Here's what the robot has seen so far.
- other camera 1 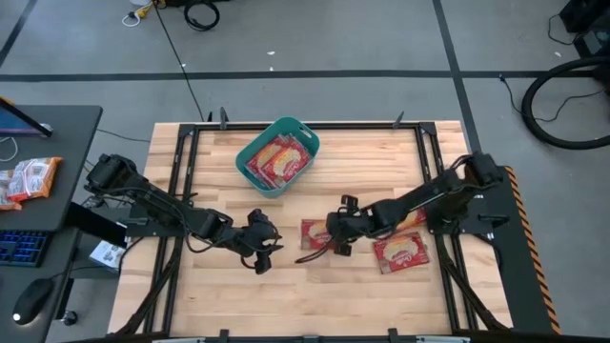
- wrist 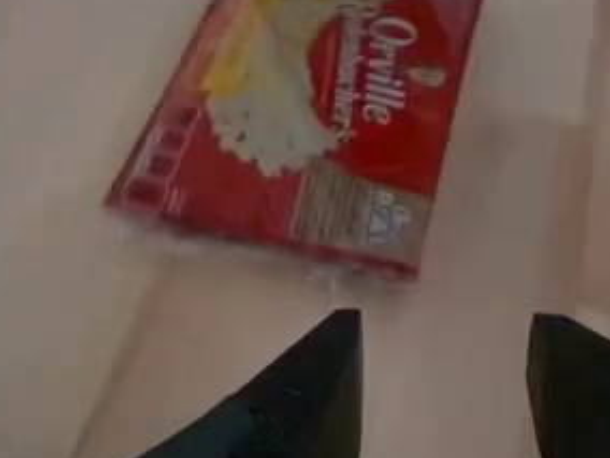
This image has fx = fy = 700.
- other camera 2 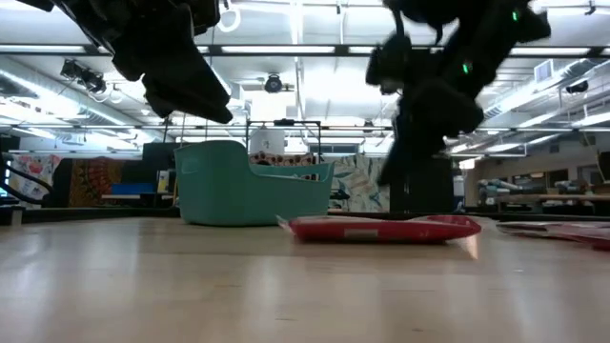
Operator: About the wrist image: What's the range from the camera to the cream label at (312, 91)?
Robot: 24.6 cm.
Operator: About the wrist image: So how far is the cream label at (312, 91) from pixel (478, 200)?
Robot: 7.1 cm.
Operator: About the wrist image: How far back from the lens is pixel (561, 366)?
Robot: 8.4 cm.
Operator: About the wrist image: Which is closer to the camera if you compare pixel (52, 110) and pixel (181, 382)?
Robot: Pixel (181, 382).
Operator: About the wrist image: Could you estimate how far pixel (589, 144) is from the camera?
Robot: 26.2 cm.
